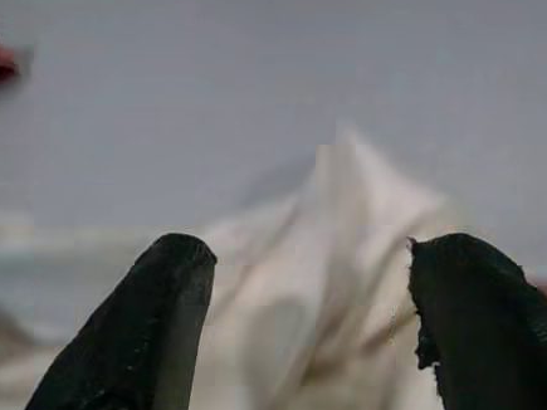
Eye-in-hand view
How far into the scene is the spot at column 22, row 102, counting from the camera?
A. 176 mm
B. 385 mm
B
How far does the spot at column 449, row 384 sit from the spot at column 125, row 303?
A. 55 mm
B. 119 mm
A
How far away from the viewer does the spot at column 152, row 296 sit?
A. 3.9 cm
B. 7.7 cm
B
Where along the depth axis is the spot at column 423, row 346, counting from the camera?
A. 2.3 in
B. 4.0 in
B
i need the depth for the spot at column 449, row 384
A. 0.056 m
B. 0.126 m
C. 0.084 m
C
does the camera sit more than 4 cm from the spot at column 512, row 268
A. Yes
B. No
A
